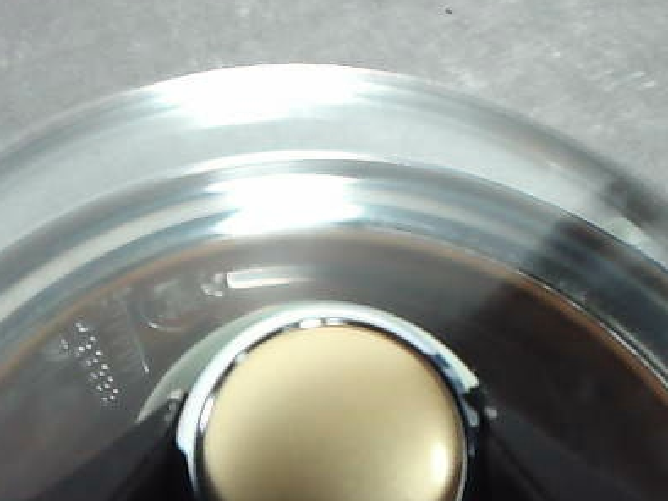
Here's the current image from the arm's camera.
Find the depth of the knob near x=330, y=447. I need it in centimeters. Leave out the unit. 10.8
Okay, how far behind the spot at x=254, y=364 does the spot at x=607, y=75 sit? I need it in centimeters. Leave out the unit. 31.9
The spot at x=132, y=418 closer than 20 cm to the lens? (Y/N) Y.
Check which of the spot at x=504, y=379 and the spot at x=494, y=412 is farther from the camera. spot at x=504, y=379
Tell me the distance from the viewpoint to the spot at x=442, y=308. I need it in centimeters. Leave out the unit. 16.8
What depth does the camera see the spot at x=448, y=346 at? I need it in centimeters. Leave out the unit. 16.7
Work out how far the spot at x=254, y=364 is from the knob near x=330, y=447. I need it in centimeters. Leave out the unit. 1.7
